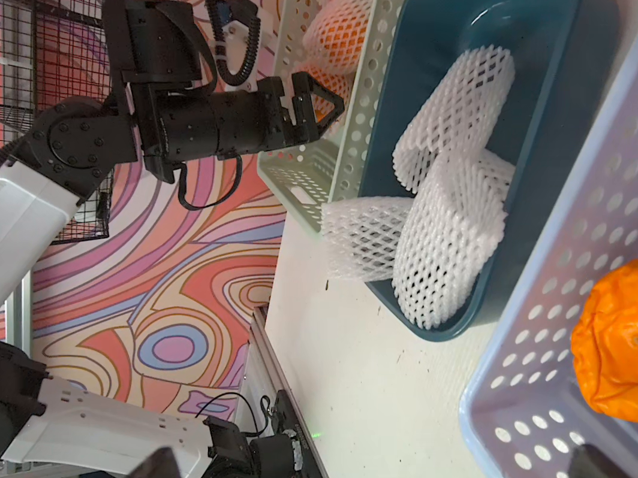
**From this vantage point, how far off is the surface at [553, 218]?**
16.8 cm

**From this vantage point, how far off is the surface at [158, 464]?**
9.5 cm

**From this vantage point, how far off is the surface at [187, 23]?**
36.5 cm

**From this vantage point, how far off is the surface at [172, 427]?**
52.6 cm

